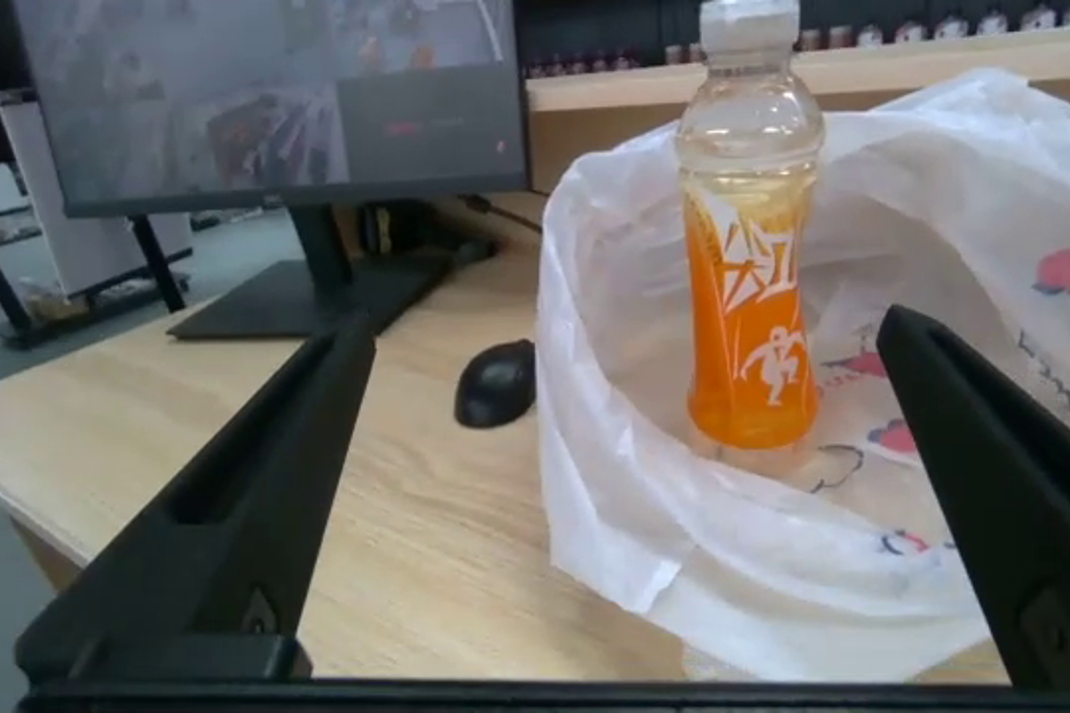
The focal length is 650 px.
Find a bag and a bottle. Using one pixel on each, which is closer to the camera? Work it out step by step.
Bag: at (1011, 218), depth ≈ 32.6 cm
Bottle: at (751, 127), depth ≈ 26.4 cm
Compare the depths: 26.4 < 32.6
Answer: bottle
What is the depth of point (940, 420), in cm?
10.3
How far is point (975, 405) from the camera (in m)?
0.095
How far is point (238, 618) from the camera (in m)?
0.074
